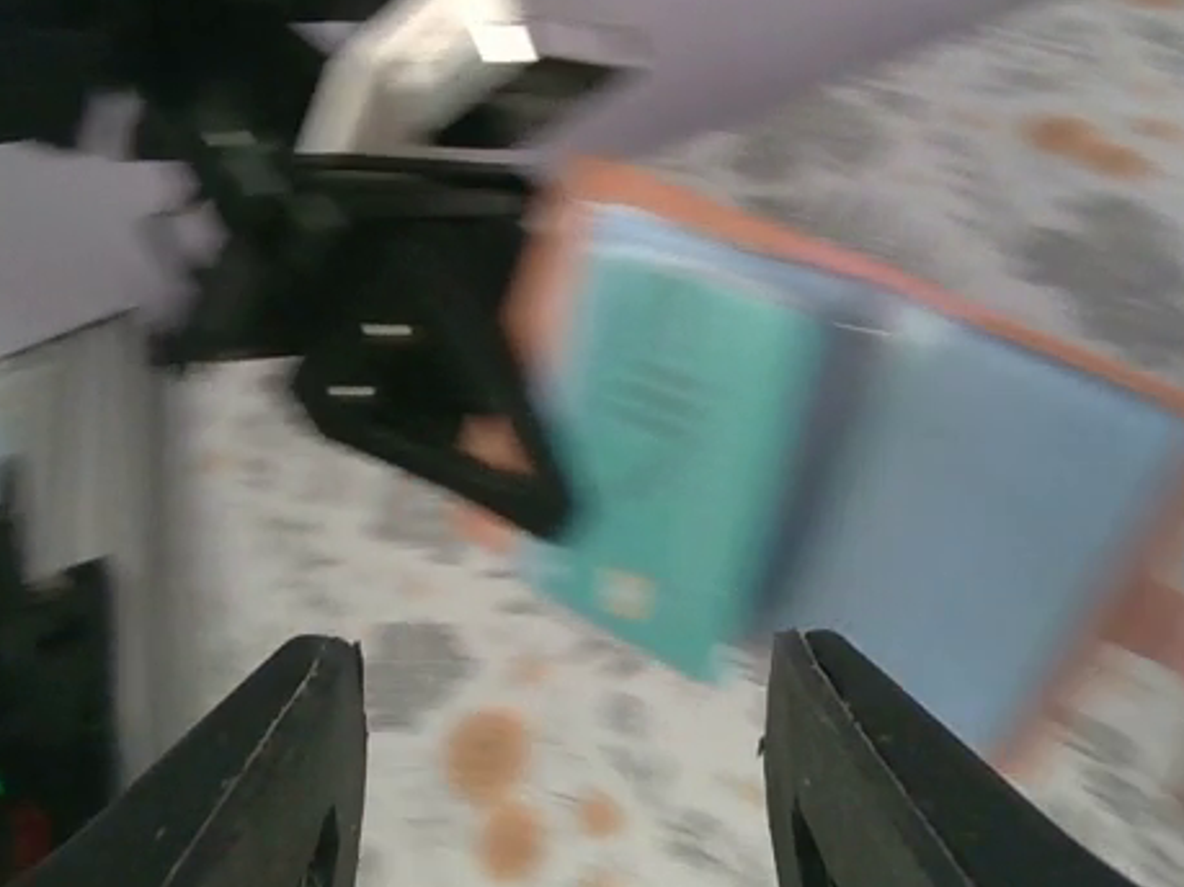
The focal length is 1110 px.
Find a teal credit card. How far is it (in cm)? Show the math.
Position in the image: (684, 380)
Endpoints: (556, 424), (786, 483)
Size in pixels = √((786 - 556)² + (483 - 424)²) = 237 px
Real size ≈ 5.4 cm
Depth = focal length · real size / size in pixels = 1110 · 5.4 / 237 = 25.3 cm
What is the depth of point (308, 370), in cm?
28.3
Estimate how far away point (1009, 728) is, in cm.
24.1
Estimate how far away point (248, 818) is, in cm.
6.6
